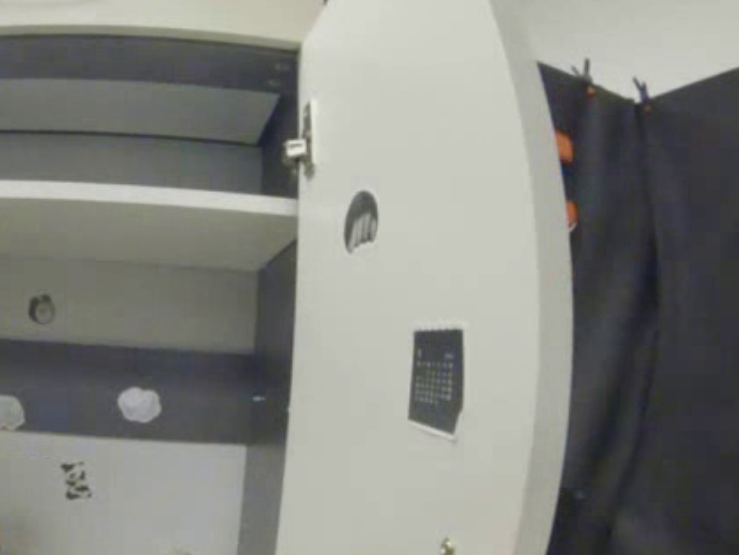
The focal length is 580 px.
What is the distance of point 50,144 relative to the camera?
581mm

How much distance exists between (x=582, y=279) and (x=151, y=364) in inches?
29.66

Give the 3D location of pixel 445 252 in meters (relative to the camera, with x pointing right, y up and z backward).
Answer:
(0.029, 0.011, -0.213)

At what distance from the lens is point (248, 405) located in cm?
62.3

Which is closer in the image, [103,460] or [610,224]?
[103,460]

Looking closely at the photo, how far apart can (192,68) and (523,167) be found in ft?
1.307

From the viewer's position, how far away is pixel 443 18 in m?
0.219

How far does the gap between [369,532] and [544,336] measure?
138 millimetres

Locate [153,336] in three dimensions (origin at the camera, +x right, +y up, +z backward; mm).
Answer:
(-238, -73, -592)

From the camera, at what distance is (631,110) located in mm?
1153

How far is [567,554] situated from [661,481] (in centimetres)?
23.6

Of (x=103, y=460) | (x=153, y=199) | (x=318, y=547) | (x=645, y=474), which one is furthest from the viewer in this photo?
(x=645, y=474)

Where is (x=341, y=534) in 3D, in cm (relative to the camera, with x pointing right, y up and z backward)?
(-0.7, -14.5, -26.0)

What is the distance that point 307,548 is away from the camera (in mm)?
299

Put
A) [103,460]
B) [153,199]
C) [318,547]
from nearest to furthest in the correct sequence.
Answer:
[318,547], [153,199], [103,460]

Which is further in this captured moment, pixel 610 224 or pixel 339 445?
pixel 610 224

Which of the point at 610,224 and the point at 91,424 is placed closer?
the point at 91,424

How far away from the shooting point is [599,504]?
949 millimetres

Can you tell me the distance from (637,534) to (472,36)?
3.559ft

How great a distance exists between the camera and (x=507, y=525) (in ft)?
0.494

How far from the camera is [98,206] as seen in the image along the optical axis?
1.254 feet

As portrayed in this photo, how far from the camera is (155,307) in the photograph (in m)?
0.598

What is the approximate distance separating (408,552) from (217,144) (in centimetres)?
59.1
